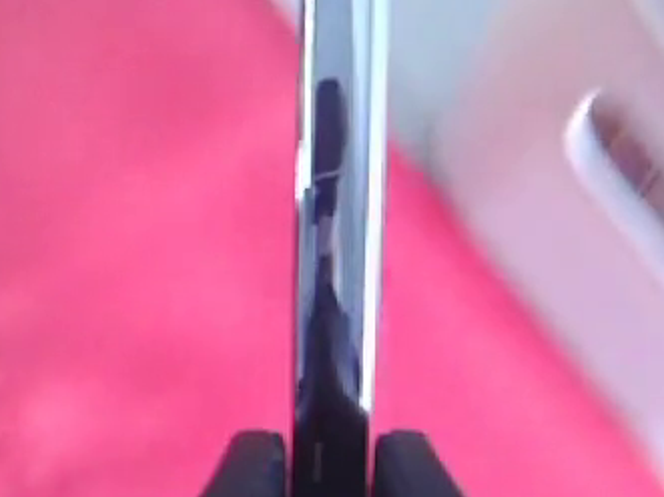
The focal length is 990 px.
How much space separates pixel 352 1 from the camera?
0.10 meters

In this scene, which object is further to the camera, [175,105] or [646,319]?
[175,105]

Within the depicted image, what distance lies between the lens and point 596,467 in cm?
29.7

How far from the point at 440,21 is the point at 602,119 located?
127mm

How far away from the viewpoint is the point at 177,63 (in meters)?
0.31

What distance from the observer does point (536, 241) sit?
27.4 centimetres

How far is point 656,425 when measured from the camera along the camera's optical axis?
289 millimetres

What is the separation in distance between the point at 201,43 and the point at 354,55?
0.21m

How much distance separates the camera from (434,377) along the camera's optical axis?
0.30 metres

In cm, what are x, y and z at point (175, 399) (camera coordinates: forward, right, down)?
(28.1, -4.4, 4.3)

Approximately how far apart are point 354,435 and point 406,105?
226mm

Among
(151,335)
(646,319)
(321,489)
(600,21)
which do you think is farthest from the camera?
(151,335)

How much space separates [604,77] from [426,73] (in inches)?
4.96

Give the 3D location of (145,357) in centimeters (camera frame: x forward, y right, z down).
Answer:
(28.2, -5.3, 3.1)

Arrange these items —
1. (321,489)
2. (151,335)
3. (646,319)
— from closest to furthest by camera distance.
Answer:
1. (321,489)
2. (646,319)
3. (151,335)

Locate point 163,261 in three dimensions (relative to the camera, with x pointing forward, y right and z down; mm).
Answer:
(290, -50, 4)

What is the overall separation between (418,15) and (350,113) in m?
0.24

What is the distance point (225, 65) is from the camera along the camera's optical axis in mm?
309

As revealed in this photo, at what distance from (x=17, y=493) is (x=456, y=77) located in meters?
0.18

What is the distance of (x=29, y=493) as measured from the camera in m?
0.27

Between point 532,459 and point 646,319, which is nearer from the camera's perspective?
point 646,319

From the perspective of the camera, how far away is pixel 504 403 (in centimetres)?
29.7

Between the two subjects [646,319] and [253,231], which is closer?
[646,319]
